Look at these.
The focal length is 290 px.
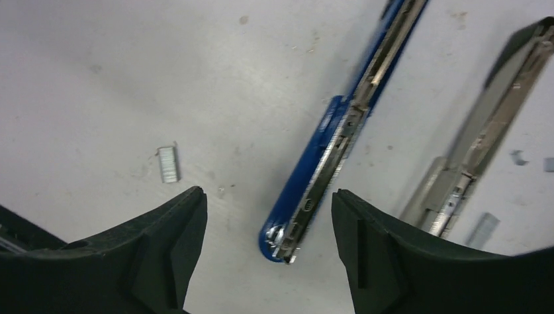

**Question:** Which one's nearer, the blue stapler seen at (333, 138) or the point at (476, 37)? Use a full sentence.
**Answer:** The blue stapler seen at (333, 138) and the point at (476, 37) differ in depth, and the closer of them is the blue stapler seen at (333, 138).

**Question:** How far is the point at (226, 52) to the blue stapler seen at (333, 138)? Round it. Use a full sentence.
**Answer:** A straight line from the point at (226, 52) to the blue stapler seen at (333, 138) would be 11 centimetres long.

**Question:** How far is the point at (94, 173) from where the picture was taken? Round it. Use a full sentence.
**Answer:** The range from the camera to the point at (94, 173) is 24 centimetres.

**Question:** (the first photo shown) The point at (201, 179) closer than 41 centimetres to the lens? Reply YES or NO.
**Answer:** YES

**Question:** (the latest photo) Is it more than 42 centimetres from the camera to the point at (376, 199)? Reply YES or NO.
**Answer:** NO

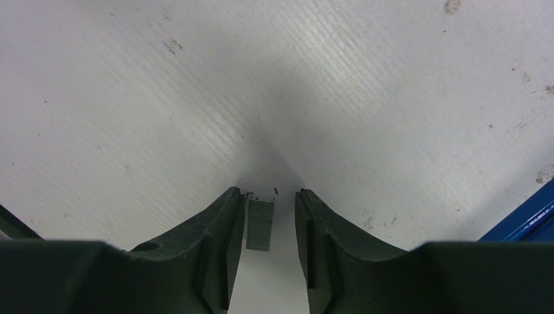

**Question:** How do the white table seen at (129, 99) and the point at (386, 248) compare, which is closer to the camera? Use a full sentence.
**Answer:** Out of the white table seen at (129, 99) and the point at (386, 248), closest to the camera is the point at (386, 248).

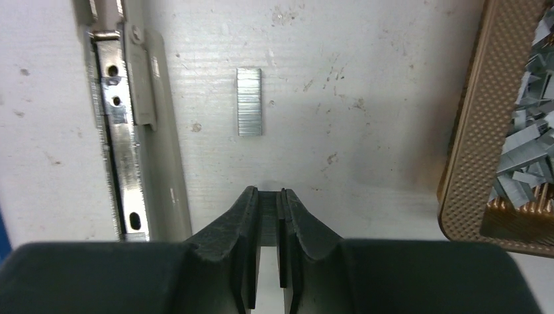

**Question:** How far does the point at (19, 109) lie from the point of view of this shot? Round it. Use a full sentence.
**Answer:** Seen from the camera, the point at (19, 109) lies at a depth of 15 centimetres.

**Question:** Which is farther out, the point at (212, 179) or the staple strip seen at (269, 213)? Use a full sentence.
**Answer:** Of the point at (212, 179) and the staple strip seen at (269, 213), the one sitting further away is the point at (212, 179).

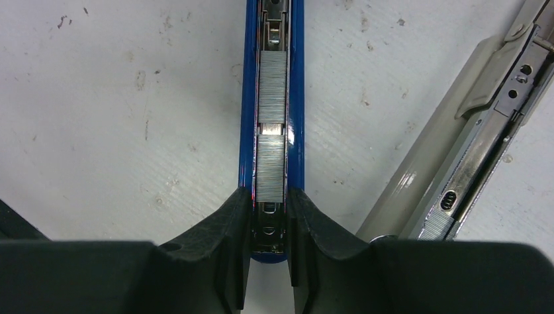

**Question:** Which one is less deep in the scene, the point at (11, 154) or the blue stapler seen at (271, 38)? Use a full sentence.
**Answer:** Between the point at (11, 154) and the blue stapler seen at (271, 38), the one more in the foreground is the blue stapler seen at (271, 38).

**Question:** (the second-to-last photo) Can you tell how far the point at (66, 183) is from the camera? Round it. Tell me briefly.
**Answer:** The depth of the point at (66, 183) is 16 centimetres.

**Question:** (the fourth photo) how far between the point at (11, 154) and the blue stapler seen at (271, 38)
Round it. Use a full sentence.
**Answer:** The direct distance between the point at (11, 154) and the blue stapler seen at (271, 38) works out to 17 centimetres.

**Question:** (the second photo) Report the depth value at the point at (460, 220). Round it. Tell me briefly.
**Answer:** The point at (460, 220) is at a depth of 15 centimetres.

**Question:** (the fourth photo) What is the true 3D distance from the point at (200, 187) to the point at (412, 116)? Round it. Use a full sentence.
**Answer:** The point at (200, 187) and the point at (412, 116) are 13 centimetres apart.

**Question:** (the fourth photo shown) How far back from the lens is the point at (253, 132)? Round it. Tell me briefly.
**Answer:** The point at (253, 132) sits 14 centimetres from the camera.

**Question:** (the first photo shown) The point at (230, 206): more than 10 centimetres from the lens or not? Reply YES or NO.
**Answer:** YES

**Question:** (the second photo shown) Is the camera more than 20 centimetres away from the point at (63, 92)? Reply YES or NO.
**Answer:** NO

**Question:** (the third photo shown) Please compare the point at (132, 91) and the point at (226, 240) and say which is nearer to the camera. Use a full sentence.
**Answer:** The nearer to the camera, of the point at (132, 91) and the point at (226, 240), is the point at (226, 240).

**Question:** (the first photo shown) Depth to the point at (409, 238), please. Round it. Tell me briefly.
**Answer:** The point at (409, 238) is at a depth of 8 centimetres.

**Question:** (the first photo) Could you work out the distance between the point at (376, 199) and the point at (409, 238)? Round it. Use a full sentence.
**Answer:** The segment joining the point at (376, 199) and the point at (409, 238) has a length of 19 centimetres.

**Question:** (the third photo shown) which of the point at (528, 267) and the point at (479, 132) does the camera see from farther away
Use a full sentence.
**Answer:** Given the point at (528, 267) and the point at (479, 132), the farther one from the lens is the point at (528, 267).

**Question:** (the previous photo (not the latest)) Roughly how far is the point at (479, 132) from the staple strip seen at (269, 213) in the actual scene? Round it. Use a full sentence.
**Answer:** Measured point to point, the point at (479, 132) and the staple strip seen at (269, 213) are 10 centimetres apart.

